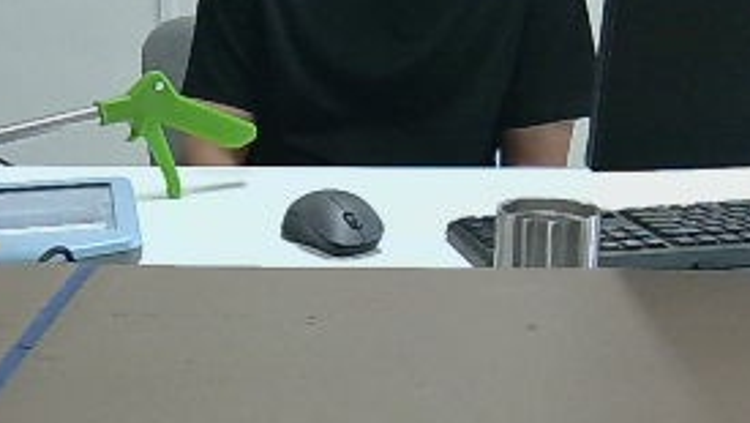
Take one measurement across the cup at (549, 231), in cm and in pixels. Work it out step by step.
True size ~ 5.5 cm
Edge pixels: (497, 231), (598, 231)
Size in pixels = 598 - 497 = 101 px
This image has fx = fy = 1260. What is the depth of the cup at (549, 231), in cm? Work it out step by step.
Distance from the camera = focal length * true size / size in pixels = 1260 * 5.5 / 101 = 68.6 cm
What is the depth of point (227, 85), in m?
1.523
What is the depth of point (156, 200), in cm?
121.7
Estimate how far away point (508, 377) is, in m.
0.518
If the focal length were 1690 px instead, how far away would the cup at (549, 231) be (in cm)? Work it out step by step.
Distance from the camera = focal length * true size / size in pixels = 1690 * 5.5 / 101 = 92.0 cm
